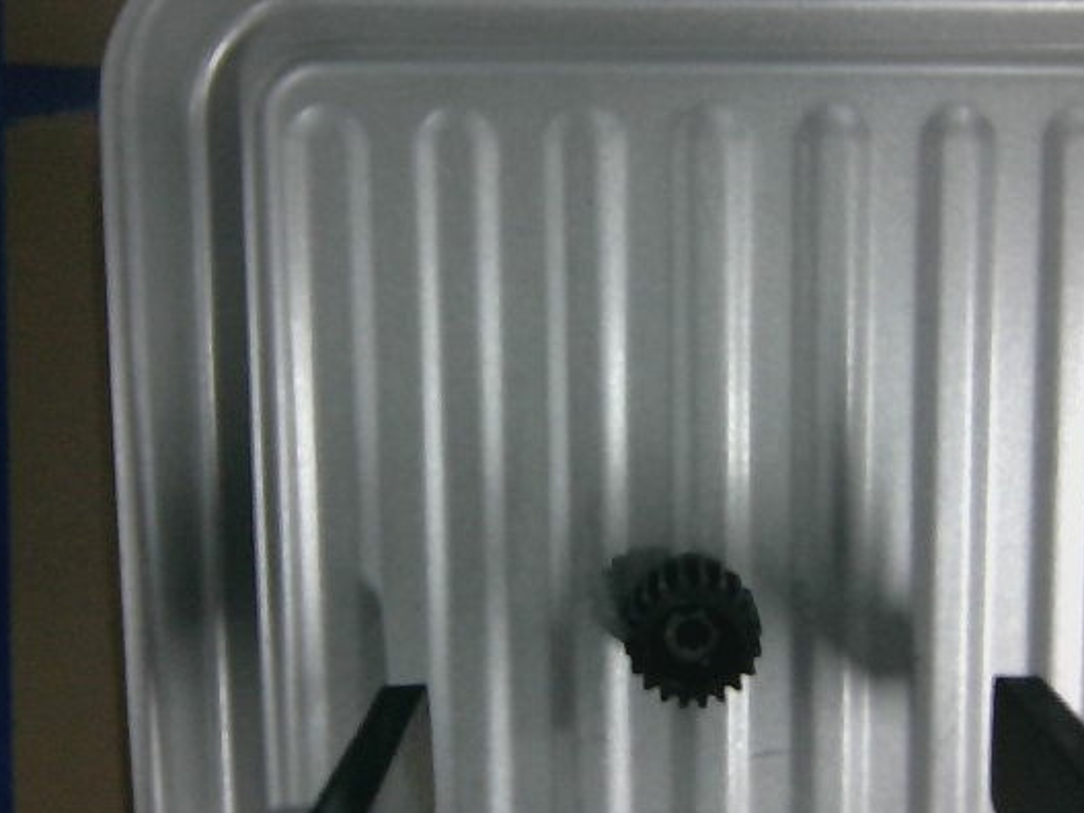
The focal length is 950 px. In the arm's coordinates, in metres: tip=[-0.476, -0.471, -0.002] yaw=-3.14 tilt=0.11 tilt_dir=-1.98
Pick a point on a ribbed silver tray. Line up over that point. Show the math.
Ribbed silver tray: pixel (169, 280)
Going straight down, the gripper lands at: (703, 700)
Error right in the picture ≈ -0.084 m
Error up in the picture ≈ 0.072 m
Picture right, in the arm's axes = (cos(yaw), sin(yaw)) = (cos(-3.14), sin(-3.14)) = (-1.000, -0.002)
Picture up, in the arm's axes = (-sin(yaw), cos(yaw)) = (0.002, -1.000)
Move = error right · picture right + error up · picture up = -0.084 · (-1.000, -0.002) + 0.072 · (0.002, -1.000) = (0.084, -0.072) m
Goal = tip + move = (-0.476, -0.471) + (0.084, -0.072) = (-0.392, -0.543) m
Length of the move = √(0.084² + (-0.072)²) = 0.111 m
Already lined up (within 0.02 m)? 0.111 ≥ 0.02, so no
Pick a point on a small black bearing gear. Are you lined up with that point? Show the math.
Small black bearing gear: pixel (686, 631)
Going straight down, the gripper lands at: (703, 700)
Error right in the picture ≈ -0.004 m
Error up in the picture ≈ 0.015 m
Picture right, in the arm's axes = (cos(yaw), sin(yaw)) = (cos(-3.14), sin(-3.14)) = (-1.000, -0.002)
Picture up, in the arm's axes = (-sin(yaw), cos(yaw)) = (0.002, -1.000)
Move = error right · picture right + error up · picture up = -0.004 · (-1.000, -0.002) + 0.015 · (0.002, -1.000) = (0.004, -0.015) m
Goal = tip + move = (-0.476, -0.471) + (0.004, -0.015) = (-0.472, -0.486) m
Length of the move = √(0.004² + (-0.015)²) = 0.016 m
Lined up (within 0.02 m)? 0.016 < 0.02, so yes
